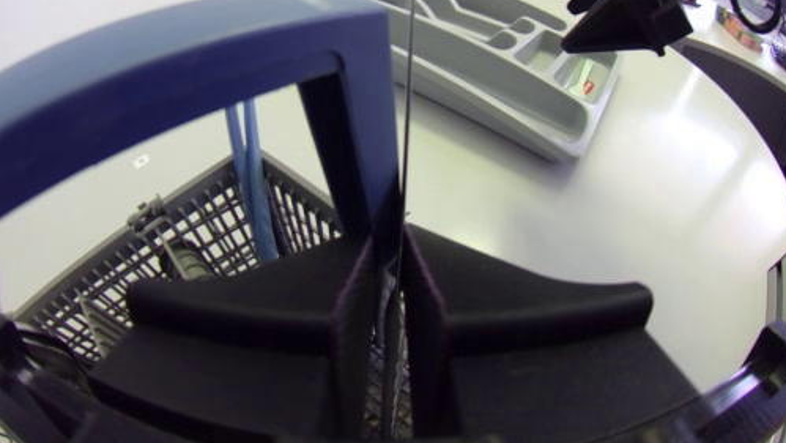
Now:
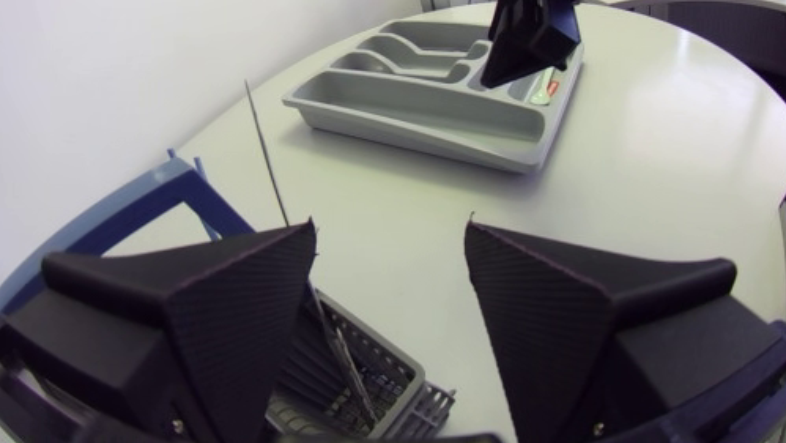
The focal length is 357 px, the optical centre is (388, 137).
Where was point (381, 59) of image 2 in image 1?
[421, 4]
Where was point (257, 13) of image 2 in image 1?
out of view
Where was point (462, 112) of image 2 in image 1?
[502, 82]
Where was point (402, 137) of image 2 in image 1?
[438, 89]
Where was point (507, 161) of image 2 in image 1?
[552, 145]
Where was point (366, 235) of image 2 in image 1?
hidden
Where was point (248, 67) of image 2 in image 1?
out of view
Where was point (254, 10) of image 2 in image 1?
out of view
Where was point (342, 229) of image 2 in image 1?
hidden
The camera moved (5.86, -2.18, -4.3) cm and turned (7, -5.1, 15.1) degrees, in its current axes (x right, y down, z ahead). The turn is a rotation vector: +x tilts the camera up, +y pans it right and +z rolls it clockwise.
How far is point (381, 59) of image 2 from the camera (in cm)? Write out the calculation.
Match in image 1: (421, 4)
Lens distortion: small
Corrected for the turn = (421, 4) rotated by (-7, 5.1, -15.1) degrees = (422, 43)
Disparity in x = 422 - 381 = 41 px
Pixels from centre = 422 - 388 = 34 px
Depth = (focal length * move right - pixels from centre * move ahead) / disparity = (357 * 5.86 - 34 * (-4.3)) / 41 = (2092.02 - (-146.2)) / 41 = 2238.22 / 41 = 54.6 cm
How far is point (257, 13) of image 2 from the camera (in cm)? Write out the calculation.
Match in image 1: out of view, so can't triangulate
Depth by eye: about 71.3 cm
